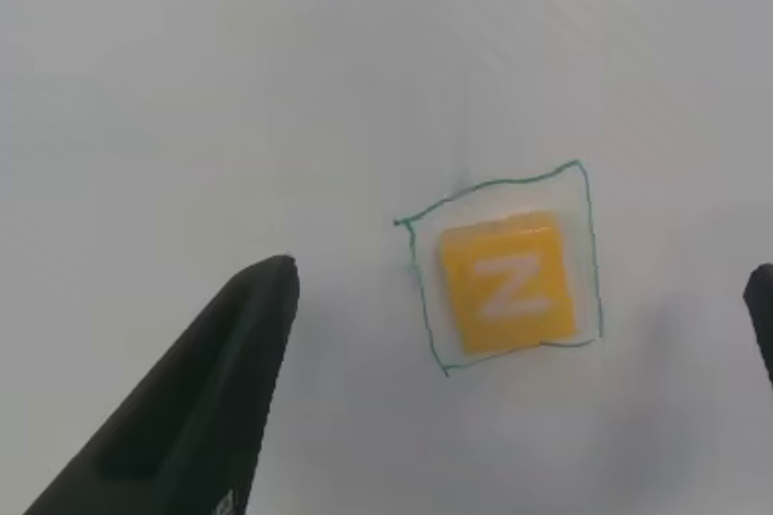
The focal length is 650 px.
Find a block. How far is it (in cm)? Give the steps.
Pixel: (500, 254)
Opposite edges: (496, 221), (520, 346)
Span in pixels = √((520 - 496)² + (346 - 221)²) = 127 px
True span ≈ 3.5 cm
Depth = focal length · true span / span in pixels = 650 · 3.5 / 127 = 17.9 cm
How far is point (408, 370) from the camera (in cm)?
18.5
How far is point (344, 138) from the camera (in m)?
0.16
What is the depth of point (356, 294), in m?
0.18
